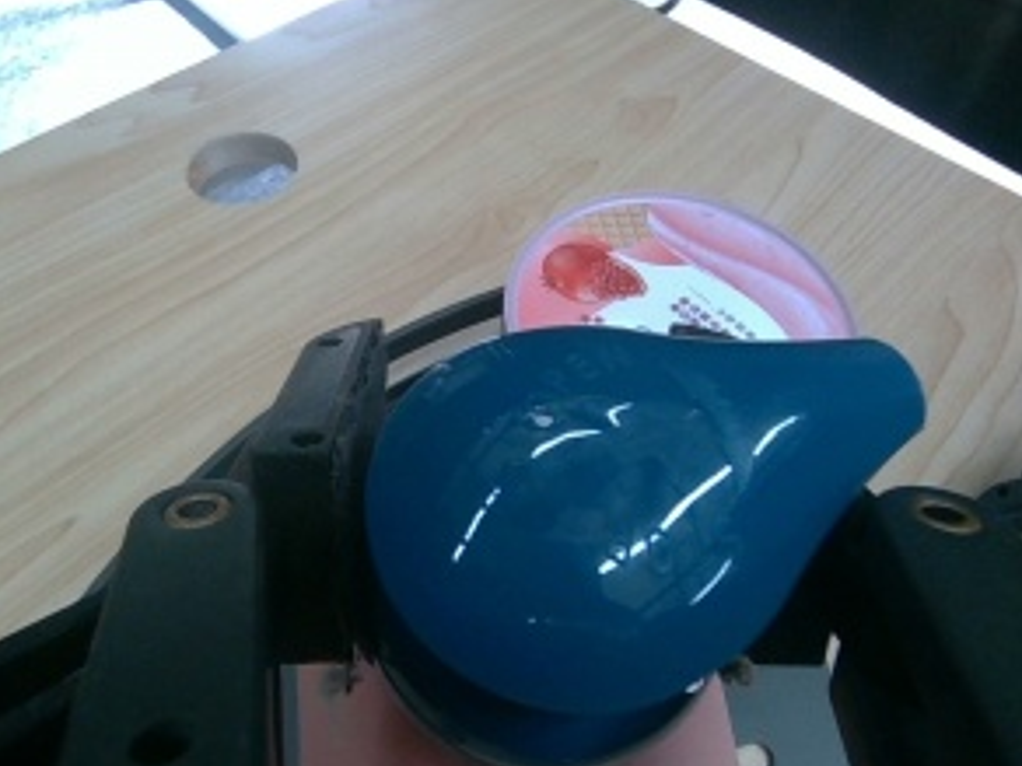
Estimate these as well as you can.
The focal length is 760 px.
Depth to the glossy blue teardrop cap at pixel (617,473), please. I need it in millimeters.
About 73 millimeters.

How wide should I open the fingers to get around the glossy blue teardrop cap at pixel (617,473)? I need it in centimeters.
Somewhere near 4.6 centimeters.

